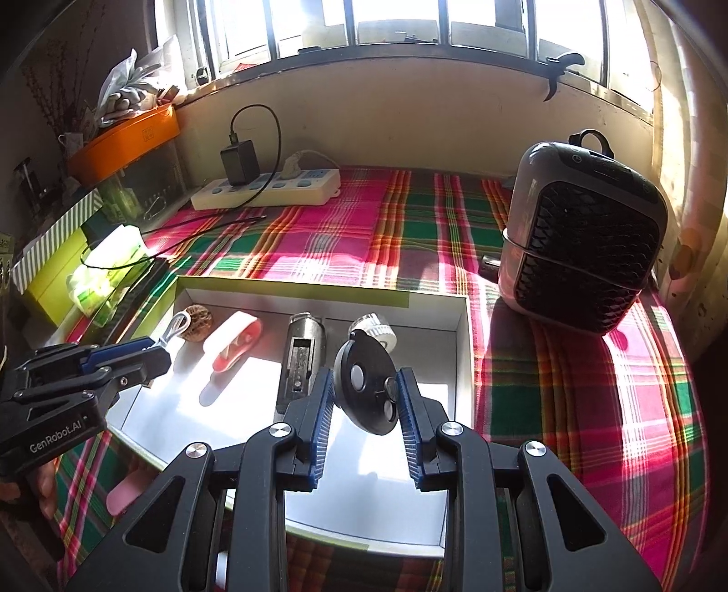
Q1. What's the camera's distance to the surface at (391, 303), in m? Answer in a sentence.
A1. Seen from the camera, the surface at (391, 303) lies at a depth of 0.185 m.

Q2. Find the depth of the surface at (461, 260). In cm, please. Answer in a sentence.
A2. The z-distance from the camera to the surface at (461, 260) is 25.1 cm.

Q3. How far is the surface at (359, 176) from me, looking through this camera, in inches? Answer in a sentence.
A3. In camera coordinates, the surface at (359, 176) has a depth of 16.3 in.

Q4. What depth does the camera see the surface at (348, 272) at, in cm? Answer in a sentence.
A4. The camera sees the surface at (348, 272) at a depth of 25.0 cm.

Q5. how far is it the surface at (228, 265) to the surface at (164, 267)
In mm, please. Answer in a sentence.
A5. The straight-line distance between the surface at (228, 265) and the surface at (164, 267) is 97 mm.

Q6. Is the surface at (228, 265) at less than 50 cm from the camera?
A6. yes

